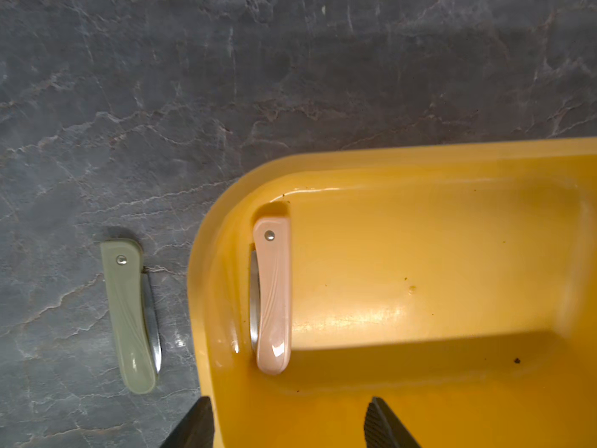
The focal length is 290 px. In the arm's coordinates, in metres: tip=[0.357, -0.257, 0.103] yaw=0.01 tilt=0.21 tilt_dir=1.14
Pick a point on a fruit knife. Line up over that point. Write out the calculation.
Fruit knife: pixel (272, 300)
Where the gripper would land: (272, 303)
Error right in the picture ≈ 0.000 m
Error up in the picture ≈ 0.002 m
Picture right, in the arm's axes = (cos(yaw), sin(yaw)) = (cos(0.01), sin(0.01)) = (1.000, 0.010)
Picture up, in the arm's axes = (-sin(yaw), cos(yaw)) = (-0.010, 1.000)
Move = error right × picture right + error up × picture up = 0.000 × (1.000, 0.010) + 0.002 × (-0.010, 1.000) = (0.000, 0.002) m
Target = tip + move = (0.357, -0.257) + (0.000, 0.002) = (0.357, -0.255) m
Distance to move = √(0.000² + 0.002²) = 0.002 m
Lined up before moving (within 0.02 m)? 0.002 < 0.02, so yes
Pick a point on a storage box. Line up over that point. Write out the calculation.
Storage box: pixel (312, 441)
Where the gripper would land: (272, 303)
Error right in the picture ≈ 0.019 m
Error up in the picture ≈ -0.063 m
Picture right, in the arm's axes = (cos(yaw), sin(yaw)) = (cos(0.01), sin(0.01)) = (1.000, 0.010)
Picture up, in the arm's axes = (-sin(yaw), cos(yaw)) = (-0.010, 1.000)
Move = error right × picture right + error up × picture up = 0.019 × (1.000, 0.010) + (-0.063) × (-0.010, 1.000) = (0.020, -0.063) m
Target = tip + move = (0.357, -0.257) + (0.020, -0.063) = (0.377, -0.320) m
Distance to move = √(0.020² + (-0.063)²) = 0.066 m
Lined up before moving (within 0.02 m)? 0.066 ≥ 0.02, so no
